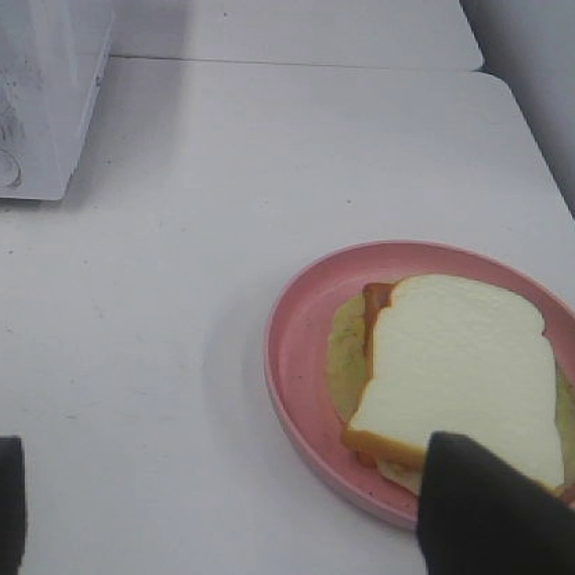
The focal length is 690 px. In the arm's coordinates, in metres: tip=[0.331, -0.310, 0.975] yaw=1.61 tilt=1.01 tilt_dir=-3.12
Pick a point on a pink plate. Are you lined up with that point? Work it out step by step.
Pink plate: at (304, 307)
Where the gripper would land if lowered vertically: below the picture
Gap right in the picture ≈ 0.070 m
Gap up in the picture ≈ 0.225 m
Picture right, in the arm's axes = (cos(yaw), sin(yaw)) = (cos(1.61), sin(1.61)) = (-0.039, 0.999)
Picture up, in the arm's axes = (-sin(yaw), cos(yaw)) = (-0.999, -0.039)
Move = gap right * picture right + gap up * picture up = 0.070 * (-0.039, 0.999) + 0.225 * (-0.999, -0.039) = (-0.228, 0.061) m
New position = tip + move = (0.331, -0.310) + (-0.228, 0.061) = (0.103, -0.249) m
Distance to move = sqrt((-0.228)^2 + 0.061^2) = 0.236 m
Lined up (within 0.02 m)? 0.236 >= 0.02, so no
